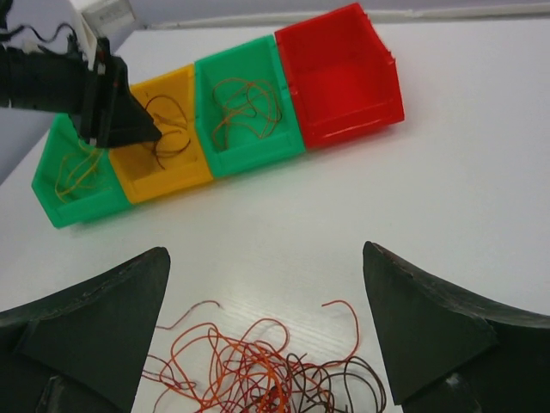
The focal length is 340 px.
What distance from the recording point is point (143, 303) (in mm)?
119

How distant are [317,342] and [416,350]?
242 mm

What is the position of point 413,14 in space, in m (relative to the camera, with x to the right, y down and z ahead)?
(0.219, -0.310, 0.536)

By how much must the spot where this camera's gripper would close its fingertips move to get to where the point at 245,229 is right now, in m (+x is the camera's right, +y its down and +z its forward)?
(-0.032, 0.005, 0.258)

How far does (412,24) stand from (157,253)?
1.786ft

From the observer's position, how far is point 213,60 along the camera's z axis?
0.479 m

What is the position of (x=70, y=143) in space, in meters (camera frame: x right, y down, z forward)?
(-0.320, -0.101, 0.520)

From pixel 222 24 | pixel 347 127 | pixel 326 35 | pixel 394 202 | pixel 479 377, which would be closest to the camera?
pixel 479 377

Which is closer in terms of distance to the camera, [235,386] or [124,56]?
[235,386]

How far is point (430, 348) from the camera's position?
83mm

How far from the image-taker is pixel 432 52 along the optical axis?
1.538 ft

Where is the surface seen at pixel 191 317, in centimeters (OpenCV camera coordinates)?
(-9.3, 11.8, 36.8)

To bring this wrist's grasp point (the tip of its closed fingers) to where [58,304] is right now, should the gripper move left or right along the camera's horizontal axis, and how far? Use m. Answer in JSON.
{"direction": "left", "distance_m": 0.049}

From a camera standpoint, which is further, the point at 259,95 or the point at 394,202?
the point at 259,95

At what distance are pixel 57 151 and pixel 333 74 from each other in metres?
0.420

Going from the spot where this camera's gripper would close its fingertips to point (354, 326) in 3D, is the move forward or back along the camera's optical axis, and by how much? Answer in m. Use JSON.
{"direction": "forward", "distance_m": 0.166}

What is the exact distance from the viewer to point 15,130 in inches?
24.92

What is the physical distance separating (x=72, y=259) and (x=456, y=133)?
51.9cm

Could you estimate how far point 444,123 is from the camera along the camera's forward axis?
1.319 ft

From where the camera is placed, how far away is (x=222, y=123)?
493 millimetres

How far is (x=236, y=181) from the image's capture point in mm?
450

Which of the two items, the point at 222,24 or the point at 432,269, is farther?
the point at 222,24

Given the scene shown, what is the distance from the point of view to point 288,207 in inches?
15.97

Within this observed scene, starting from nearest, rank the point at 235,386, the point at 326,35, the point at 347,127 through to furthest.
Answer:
the point at 235,386, the point at 347,127, the point at 326,35

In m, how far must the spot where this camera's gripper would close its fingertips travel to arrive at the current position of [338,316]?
0.204

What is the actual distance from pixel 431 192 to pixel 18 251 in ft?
1.893

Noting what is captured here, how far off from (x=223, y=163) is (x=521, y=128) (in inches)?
13.44
